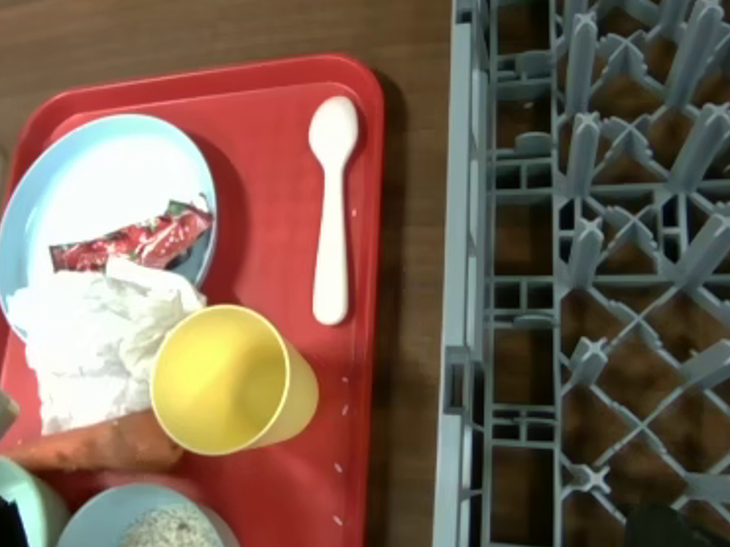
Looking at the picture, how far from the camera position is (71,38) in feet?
1.733

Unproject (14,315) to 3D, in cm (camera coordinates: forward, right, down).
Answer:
(41.8, -24.0, 2.9)

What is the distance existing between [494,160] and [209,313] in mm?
187

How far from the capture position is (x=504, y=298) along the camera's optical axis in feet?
1.206

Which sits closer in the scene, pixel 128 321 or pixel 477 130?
pixel 477 130

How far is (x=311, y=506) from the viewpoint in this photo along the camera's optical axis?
14.43 inches

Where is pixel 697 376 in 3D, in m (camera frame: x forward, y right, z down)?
(0.313, 0.157, 0.049)

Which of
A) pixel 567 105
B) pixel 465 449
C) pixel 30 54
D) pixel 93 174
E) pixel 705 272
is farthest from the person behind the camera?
pixel 30 54

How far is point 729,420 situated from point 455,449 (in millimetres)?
157

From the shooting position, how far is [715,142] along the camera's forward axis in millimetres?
307

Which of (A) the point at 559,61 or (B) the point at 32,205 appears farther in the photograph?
(B) the point at 32,205

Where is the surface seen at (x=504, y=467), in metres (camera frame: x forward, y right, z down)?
(0.350, 0.075, 0.106)

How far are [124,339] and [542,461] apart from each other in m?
0.253

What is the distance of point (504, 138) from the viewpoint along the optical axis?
400 mm

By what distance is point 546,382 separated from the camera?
35.3cm

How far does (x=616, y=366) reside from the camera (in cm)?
34.5

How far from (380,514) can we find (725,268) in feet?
0.743

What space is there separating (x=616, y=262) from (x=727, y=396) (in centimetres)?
8.6

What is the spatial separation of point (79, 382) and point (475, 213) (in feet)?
0.922

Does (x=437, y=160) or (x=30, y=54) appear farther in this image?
(x=30, y=54)

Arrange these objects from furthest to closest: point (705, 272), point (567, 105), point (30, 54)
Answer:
point (30, 54) → point (567, 105) → point (705, 272)

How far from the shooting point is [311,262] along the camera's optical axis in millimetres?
411

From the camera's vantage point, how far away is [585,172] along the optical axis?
1.109 feet
